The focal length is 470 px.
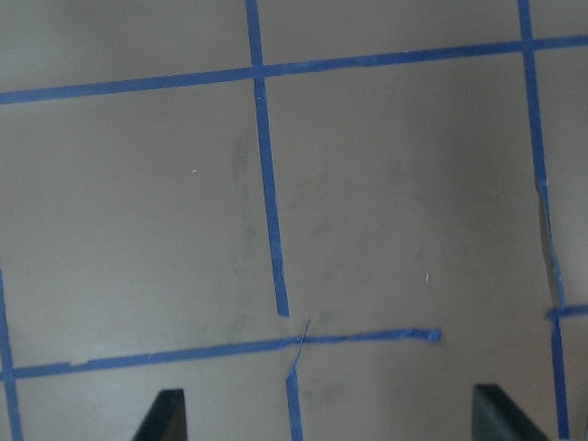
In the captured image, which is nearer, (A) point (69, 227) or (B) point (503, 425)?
(B) point (503, 425)

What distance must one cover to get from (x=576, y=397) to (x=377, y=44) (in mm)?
356

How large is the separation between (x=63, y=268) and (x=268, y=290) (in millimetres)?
177

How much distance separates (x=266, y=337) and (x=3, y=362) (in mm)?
228

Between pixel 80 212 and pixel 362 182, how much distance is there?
24.4cm

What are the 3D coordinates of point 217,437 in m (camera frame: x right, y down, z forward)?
(-0.067, 0.189, 0.405)

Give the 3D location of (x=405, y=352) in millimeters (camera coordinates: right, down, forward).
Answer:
(97, 115, 409)

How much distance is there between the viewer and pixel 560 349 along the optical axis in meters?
0.413

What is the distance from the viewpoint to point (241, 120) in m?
0.406

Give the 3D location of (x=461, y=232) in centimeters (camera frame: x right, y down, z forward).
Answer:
(14.6, 1.1, 41.1)

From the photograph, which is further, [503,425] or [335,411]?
[335,411]

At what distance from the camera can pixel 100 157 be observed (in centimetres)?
40.3

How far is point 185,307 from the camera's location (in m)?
0.405

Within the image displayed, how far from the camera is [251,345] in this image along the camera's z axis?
40.6cm

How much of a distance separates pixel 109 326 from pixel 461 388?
0.311 m

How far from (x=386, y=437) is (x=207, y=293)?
201 millimetres

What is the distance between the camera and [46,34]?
0.402m

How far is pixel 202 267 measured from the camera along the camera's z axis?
405 millimetres

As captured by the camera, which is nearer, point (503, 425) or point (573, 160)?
point (503, 425)

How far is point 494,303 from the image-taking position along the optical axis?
0.411 m

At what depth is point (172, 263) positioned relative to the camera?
40.5 cm
